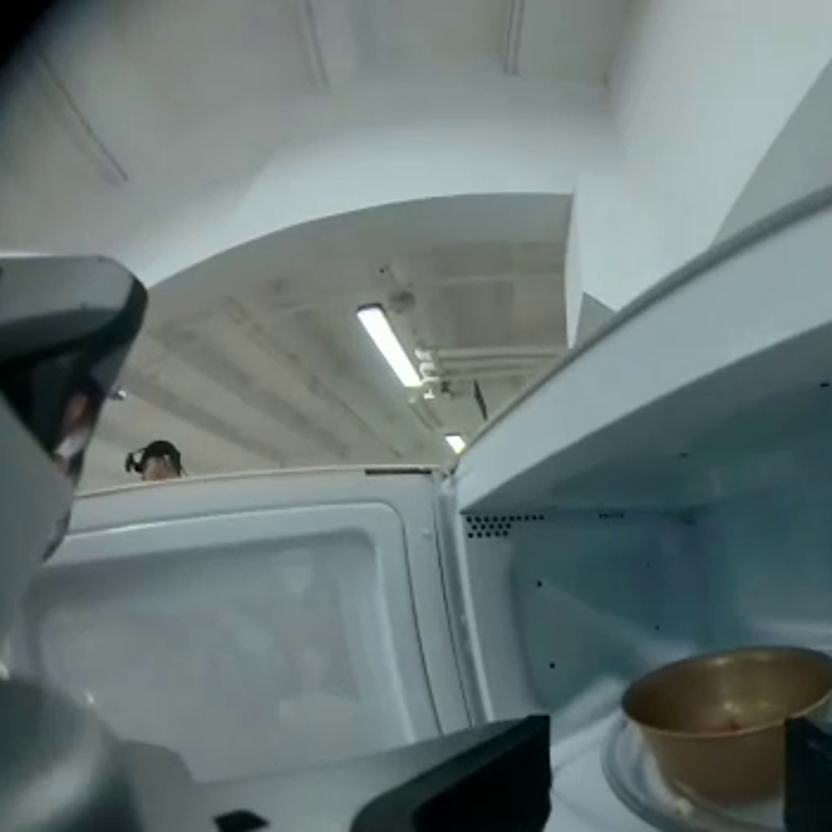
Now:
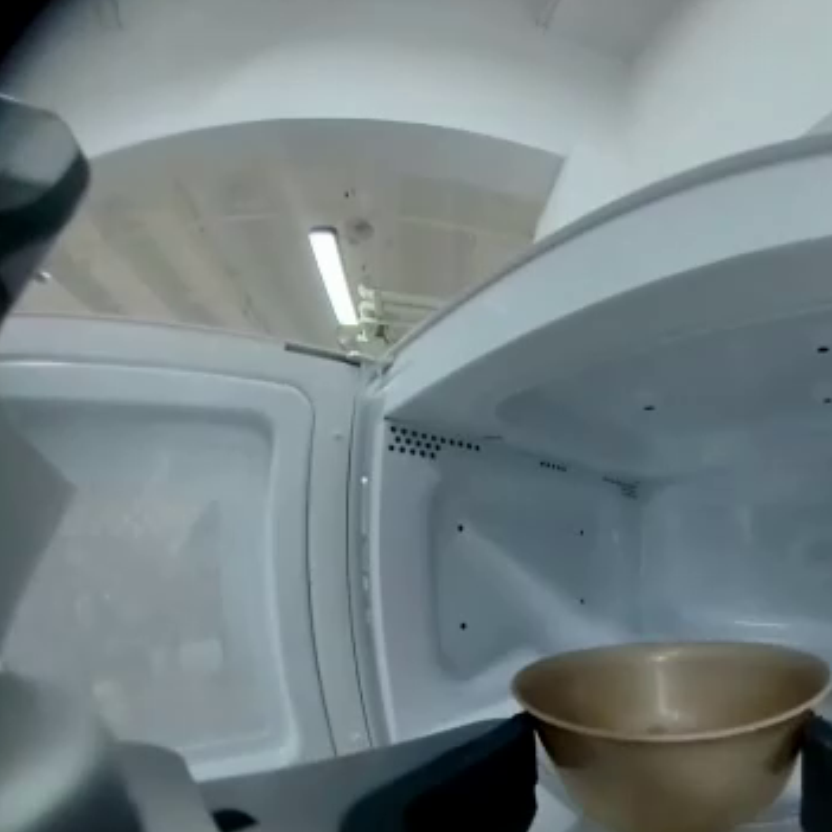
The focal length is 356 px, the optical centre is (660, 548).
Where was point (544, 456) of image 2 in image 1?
[602, 506]
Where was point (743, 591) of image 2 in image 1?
[811, 598]
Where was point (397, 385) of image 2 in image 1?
[464, 485]
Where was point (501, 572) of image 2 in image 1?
[580, 614]
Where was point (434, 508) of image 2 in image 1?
[514, 574]
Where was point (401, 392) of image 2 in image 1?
[469, 492]
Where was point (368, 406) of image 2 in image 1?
[445, 503]
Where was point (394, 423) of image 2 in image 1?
[469, 514]
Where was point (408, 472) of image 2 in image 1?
[488, 551]
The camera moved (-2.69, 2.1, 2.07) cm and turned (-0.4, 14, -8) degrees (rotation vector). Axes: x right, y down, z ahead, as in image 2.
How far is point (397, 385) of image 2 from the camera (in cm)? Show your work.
In image 1: (464, 485)
Lens distortion: too large to triangulate
Depth by eye ≈ 14.4 cm
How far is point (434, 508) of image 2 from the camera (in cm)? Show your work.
In image 1: (514, 574)
Lens distortion: too large to triangulate
Depth by eye ≈ 18.5 cm
